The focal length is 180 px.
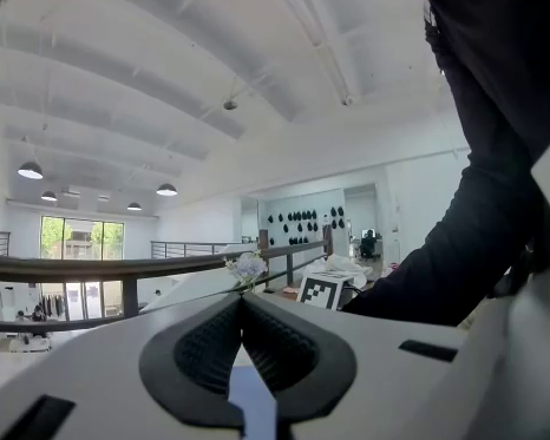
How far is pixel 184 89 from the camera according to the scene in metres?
2.418

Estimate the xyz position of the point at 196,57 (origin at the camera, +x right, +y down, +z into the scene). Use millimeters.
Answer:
(-1038, -2390, 1830)

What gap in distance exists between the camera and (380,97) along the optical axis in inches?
104.37

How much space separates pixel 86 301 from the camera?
11.140 feet

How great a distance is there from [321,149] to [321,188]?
1.585 m

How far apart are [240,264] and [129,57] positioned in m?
3.334

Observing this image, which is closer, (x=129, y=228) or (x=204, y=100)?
(x=204, y=100)

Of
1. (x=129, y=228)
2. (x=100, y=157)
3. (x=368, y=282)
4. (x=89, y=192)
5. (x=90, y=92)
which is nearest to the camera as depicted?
(x=368, y=282)

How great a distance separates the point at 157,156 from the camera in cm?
396.3

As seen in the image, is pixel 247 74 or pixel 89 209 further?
pixel 89 209

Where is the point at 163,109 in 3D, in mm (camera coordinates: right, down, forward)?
(-2118, -2200, 2673)

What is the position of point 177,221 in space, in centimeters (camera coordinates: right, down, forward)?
(-314.1, 7.0, 523.0)

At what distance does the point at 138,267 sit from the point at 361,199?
4908mm

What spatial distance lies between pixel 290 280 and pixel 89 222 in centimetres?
641.0

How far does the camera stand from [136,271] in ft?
1.785

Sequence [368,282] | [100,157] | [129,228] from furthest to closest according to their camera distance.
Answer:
[129,228] → [100,157] → [368,282]

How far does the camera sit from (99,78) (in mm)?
1480

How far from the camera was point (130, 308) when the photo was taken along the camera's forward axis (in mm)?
508

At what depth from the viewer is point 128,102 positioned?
220.6cm

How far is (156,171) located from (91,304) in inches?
190.61

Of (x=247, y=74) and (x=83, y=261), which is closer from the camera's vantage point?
(x=83, y=261)

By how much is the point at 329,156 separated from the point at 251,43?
7.314ft

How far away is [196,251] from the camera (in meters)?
4.726
